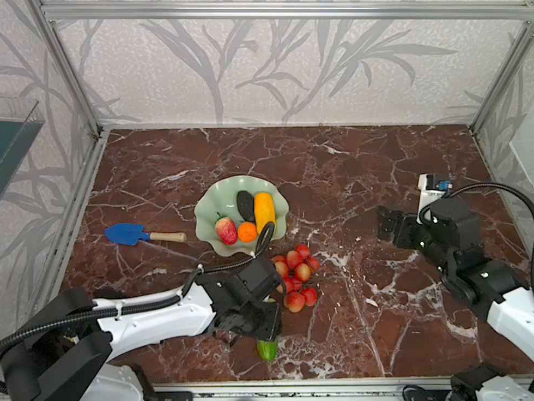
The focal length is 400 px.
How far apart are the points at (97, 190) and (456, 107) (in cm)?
108.6
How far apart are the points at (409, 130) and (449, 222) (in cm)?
68.5
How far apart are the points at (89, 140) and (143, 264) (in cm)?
50.9
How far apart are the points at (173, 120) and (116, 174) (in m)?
0.249
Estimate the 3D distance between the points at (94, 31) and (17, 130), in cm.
41.2
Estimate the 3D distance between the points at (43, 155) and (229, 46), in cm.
55.0
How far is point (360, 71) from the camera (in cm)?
114.0
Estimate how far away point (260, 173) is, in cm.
112.6
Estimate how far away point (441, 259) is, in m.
0.639
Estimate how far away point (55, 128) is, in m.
1.072
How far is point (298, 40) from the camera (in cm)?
105.9
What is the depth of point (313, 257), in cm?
95.1
